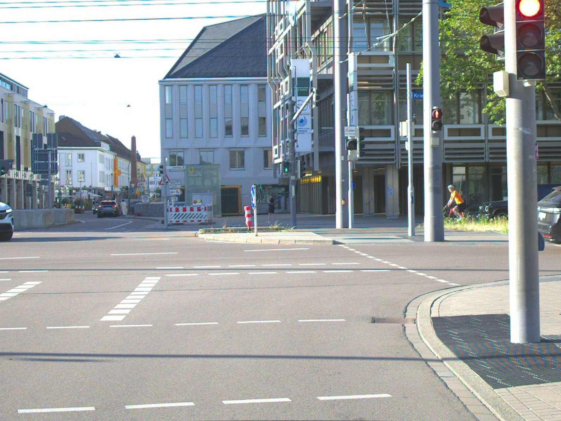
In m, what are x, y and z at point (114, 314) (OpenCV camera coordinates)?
(-2.00, 1.24, 14.50)

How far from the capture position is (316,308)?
48.8 feet

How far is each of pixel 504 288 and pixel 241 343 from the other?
7.23 meters

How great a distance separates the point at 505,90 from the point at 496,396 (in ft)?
198

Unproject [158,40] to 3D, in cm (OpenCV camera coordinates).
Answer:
(-347, -480, 3418)

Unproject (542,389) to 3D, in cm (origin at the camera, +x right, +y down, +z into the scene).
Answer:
(195, 132, 894)

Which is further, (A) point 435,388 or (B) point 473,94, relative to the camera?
(B) point 473,94

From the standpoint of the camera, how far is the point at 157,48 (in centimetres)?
3685

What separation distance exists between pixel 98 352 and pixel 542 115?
57.9 m

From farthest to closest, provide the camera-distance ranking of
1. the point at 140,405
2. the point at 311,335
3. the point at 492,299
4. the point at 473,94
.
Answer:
1. the point at 473,94
2. the point at 492,299
3. the point at 311,335
4. the point at 140,405

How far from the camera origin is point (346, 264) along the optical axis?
23014 millimetres

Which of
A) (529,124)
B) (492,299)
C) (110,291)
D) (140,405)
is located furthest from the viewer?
(529,124)

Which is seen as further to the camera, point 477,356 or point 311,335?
point 311,335

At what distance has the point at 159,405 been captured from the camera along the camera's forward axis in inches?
335

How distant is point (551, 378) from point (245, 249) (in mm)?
17916

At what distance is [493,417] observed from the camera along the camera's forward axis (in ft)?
26.4

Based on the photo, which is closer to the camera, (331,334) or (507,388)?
(507,388)

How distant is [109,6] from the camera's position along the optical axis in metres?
33.9

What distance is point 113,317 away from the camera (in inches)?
551

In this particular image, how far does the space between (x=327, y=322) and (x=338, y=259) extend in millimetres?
10910

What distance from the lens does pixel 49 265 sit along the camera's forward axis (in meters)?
23.5

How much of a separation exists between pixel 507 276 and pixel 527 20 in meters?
45.3

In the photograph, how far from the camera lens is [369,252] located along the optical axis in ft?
85.5
